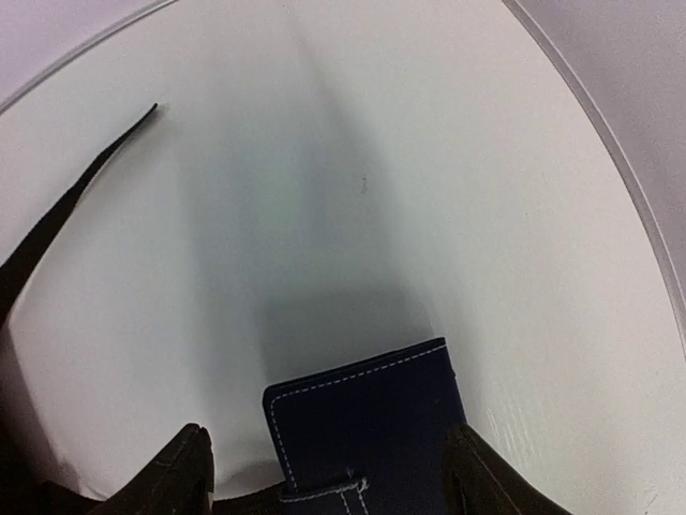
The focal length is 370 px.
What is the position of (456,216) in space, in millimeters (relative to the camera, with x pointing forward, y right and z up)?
(160, 54, 19)

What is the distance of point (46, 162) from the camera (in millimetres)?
196

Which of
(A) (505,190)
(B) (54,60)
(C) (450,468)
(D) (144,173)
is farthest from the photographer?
(B) (54,60)

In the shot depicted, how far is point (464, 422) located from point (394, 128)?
0.448ft

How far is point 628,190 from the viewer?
0.15m

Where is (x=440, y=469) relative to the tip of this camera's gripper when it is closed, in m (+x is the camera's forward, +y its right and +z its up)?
(0.025, 0.037, -0.028)

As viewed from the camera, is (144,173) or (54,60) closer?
(144,173)

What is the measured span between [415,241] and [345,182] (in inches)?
1.65

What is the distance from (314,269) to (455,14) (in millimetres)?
179

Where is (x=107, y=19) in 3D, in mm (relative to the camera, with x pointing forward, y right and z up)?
(231, -197, 206)

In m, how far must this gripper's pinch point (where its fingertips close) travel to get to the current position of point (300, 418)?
0.04

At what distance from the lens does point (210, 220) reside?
0.17m

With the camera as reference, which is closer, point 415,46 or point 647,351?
point 647,351

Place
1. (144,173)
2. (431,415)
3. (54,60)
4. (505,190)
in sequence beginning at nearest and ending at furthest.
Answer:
(431,415), (505,190), (144,173), (54,60)

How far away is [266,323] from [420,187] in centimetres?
9.3

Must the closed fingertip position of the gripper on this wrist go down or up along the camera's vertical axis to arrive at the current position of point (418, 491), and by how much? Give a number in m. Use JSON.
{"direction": "down", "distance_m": 0.036}

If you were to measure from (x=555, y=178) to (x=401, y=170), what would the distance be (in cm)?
7.9

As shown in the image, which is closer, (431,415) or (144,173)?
(431,415)

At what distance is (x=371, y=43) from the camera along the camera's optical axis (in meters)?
0.19

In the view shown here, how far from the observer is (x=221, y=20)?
8.04 inches

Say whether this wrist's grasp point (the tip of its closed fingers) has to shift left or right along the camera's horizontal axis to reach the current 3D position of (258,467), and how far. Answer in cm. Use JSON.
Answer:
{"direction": "left", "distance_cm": 3.6}

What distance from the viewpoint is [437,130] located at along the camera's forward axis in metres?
0.17

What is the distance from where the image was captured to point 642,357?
0.443 ft

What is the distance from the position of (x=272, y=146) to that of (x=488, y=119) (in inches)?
4.35

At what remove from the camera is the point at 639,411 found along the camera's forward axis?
0.425 feet

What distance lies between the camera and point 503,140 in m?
0.17

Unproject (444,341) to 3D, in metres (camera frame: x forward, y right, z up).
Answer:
(0.137, 0.042, -0.032)
